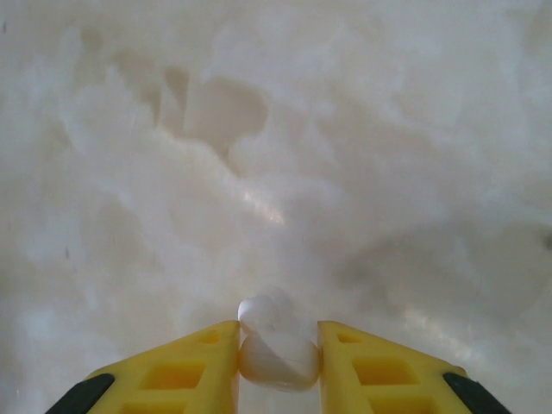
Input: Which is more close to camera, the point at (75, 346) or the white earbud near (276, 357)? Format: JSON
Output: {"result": "white earbud near (276, 357)"}
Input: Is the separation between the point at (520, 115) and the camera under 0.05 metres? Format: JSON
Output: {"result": false}
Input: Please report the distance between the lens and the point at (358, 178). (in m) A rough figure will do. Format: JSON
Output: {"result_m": 0.11}
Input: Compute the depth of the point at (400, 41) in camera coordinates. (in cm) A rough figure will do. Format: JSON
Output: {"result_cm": 11}
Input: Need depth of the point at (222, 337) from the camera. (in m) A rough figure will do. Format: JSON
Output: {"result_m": 0.08}
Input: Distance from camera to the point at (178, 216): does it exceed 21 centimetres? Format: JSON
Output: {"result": false}
